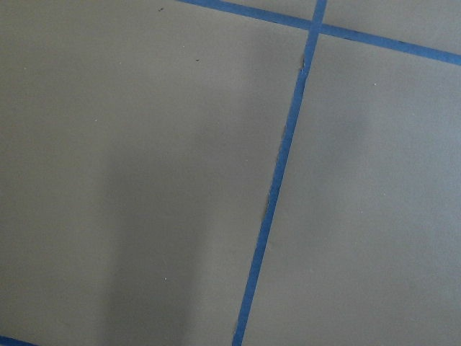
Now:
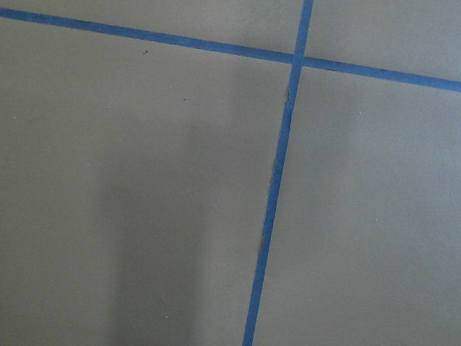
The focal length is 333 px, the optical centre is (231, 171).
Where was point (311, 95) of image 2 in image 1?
[326, 63]
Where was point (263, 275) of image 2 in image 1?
[265, 243]
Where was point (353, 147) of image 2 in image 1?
[365, 119]
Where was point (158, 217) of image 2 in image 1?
[163, 178]
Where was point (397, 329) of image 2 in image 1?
[397, 306]
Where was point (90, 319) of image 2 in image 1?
[88, 276]
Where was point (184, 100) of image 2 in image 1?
[197, 61]
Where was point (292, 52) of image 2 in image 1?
[310, 18]
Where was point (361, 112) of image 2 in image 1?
[376, 83]
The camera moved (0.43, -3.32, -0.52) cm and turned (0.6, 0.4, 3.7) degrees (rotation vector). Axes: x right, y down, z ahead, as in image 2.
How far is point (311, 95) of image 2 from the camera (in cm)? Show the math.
In image 1: (326, 63)
Lens distortion: small
With the camera's turn undone = (326, 63) rotated by (-0.6, -0.4, -3.7) degrees = (316, 61)
Disparity in y = 61 - 95 = -34 px
Pixels from centre = 61 - 171 = -110 px
Depth = (focal length × move down - pixels from centre × move ahead) / disparity = (333 × (-3.32) - (-110) × (-0.52)) / (-34) = (-1105.56 - 57.2) / (-34) = -1162.76 / (-34) = 34.2 cm
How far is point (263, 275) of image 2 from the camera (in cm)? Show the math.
In image 1: (265, 243)
Lens distortion: small
With the camera's turn undone = (265, 243) rotated by (-0.6, -0.4, -3.7) degrees = (267, 244)
Disparity in y = 244 - 275 = -31 px
Pixels from centre = 244 - 171 = 73 px
Depth = (focal length × move down - pixels from centre × move ahead) / disparity = (333 × (-3.32) - 73 × (-0.52)) / (-31) = (-1105.56 - (-37.96)) / (-31) = -1067.6 / (-31) = 34.4 cm
